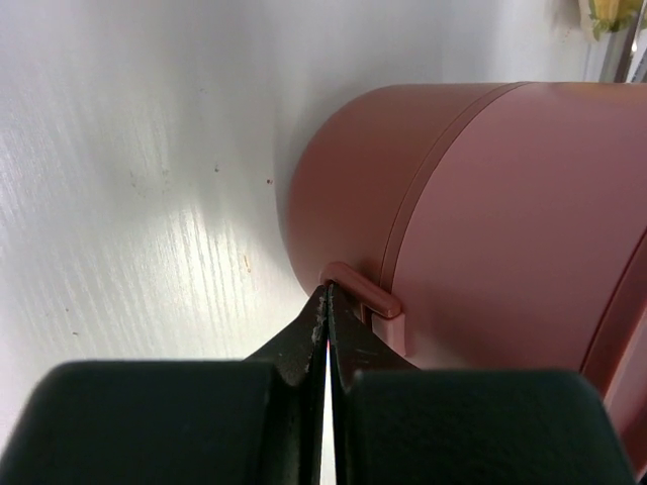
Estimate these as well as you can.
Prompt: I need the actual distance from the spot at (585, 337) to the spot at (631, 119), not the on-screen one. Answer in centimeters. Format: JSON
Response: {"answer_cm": 5.7}

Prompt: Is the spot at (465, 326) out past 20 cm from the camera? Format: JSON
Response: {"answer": false}

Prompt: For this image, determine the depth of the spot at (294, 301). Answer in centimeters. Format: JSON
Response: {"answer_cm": 24.2}

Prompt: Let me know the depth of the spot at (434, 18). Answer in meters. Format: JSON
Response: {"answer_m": 0.234}

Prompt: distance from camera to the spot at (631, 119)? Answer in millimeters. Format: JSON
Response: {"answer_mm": 99}

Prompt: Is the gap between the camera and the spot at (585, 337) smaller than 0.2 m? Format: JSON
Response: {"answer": true}

